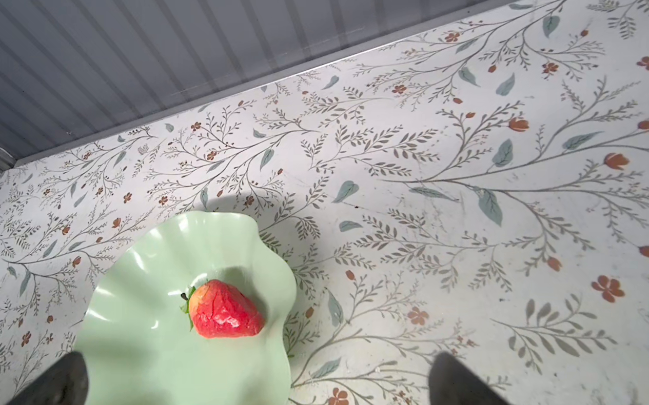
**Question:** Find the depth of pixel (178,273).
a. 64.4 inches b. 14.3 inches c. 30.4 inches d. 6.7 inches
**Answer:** b

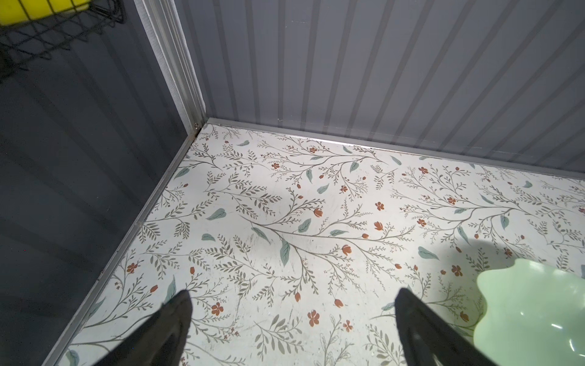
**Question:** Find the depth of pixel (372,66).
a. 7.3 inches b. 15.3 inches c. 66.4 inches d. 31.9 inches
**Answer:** b

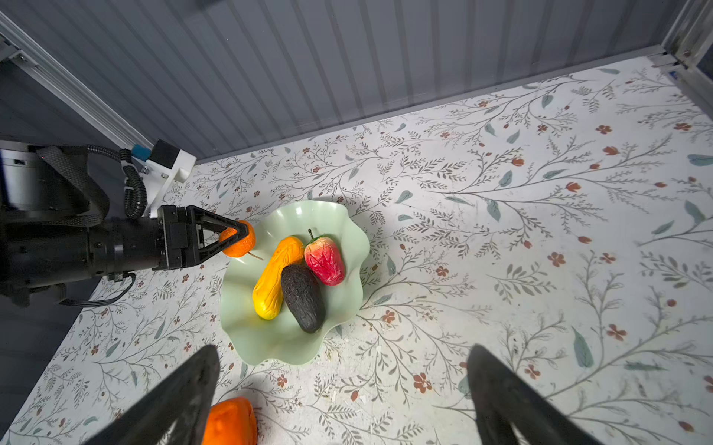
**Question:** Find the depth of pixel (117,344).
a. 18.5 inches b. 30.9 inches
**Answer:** a

